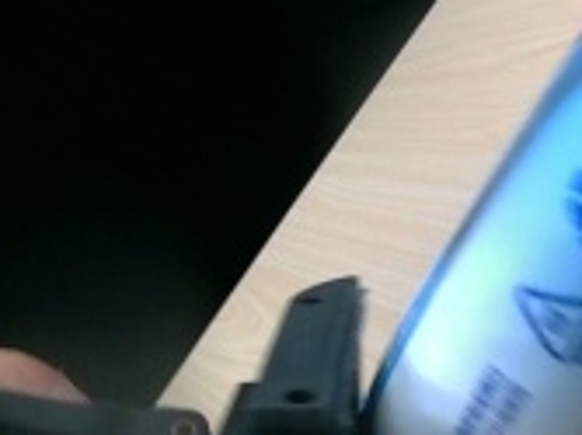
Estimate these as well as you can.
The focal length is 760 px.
Operator: Give me the depth of pixel 1,238.
Robot: 1.164 m
Operator: quick q: pixel 109,269 farther from cam than pixel 231,353?
Robot: yes
Operator: Estimate the camera's range to pixel 256,186.
Robot: 1.329 m
Operator: Which is closest to the camera between pixel 454,374 and pixel 437,231?
Robot: pixel 454,374
Operator: Give me the range from the camera to pixel 155,259.
Robot: 1.258 m
